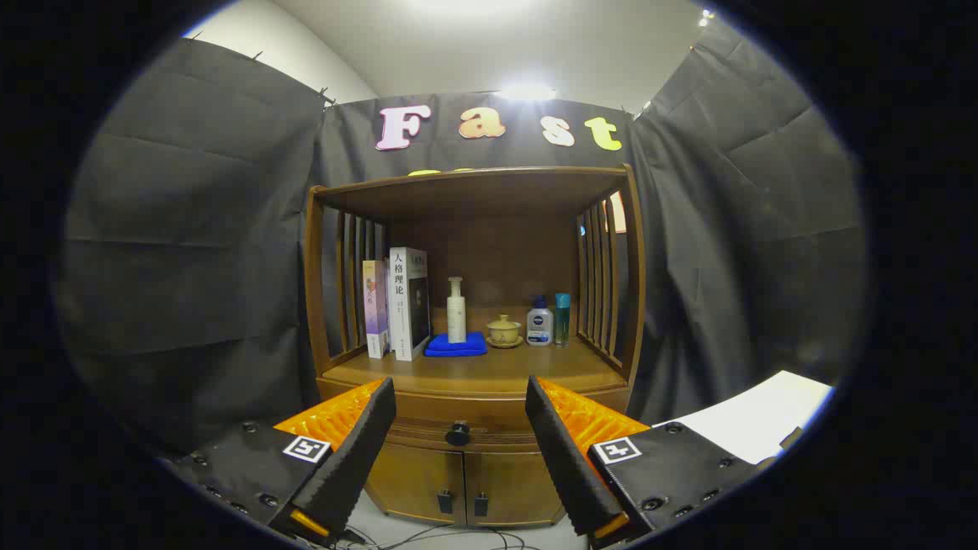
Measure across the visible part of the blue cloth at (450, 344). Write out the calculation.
Real size ≈ 13.0 cm
Edge pixels: (426, 347), (485, 342)
Apparent size = √((485 − 426)² + (347 − 342)²) = 59 px
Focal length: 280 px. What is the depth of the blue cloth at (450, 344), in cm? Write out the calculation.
Depth = focal length × real size / apparent size = 280 × 13.0 / 59 = 61.7 cm
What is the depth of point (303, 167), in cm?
101.7
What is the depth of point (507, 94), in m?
1.305
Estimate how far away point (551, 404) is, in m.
0.110
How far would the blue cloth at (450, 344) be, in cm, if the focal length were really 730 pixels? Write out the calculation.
Depth = focal length × real size / apparent size = 730 × 13.0 / 59 = 160.8 cm
